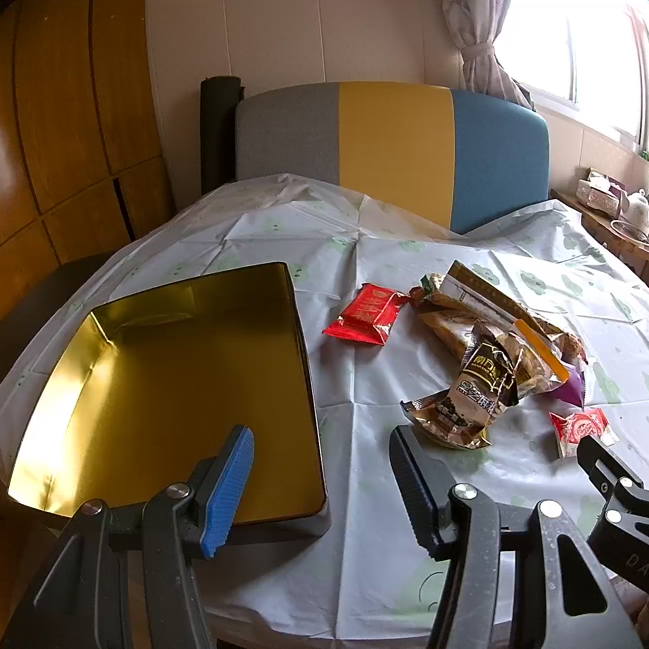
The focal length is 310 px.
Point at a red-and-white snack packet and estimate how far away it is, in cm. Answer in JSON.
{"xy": [367, 318], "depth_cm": 31.3}
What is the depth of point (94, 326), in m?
0.325
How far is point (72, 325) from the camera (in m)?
0.393
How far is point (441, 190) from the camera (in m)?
0.851
